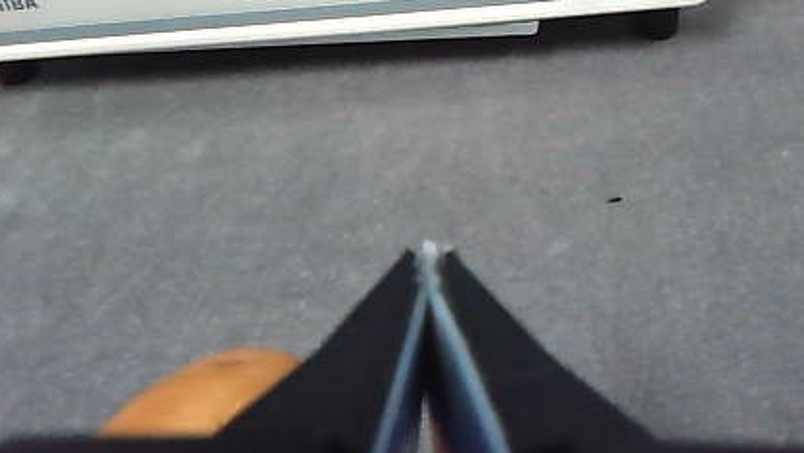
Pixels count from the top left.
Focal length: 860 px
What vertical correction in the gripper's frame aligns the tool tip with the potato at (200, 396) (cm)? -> 3.2 centimeters down.
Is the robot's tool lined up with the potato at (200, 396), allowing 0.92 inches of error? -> No.
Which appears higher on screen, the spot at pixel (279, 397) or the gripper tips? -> The gripper tips.
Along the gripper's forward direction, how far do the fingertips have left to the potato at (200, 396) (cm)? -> 1.0 centimeters.
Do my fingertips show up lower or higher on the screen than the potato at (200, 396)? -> Higher.
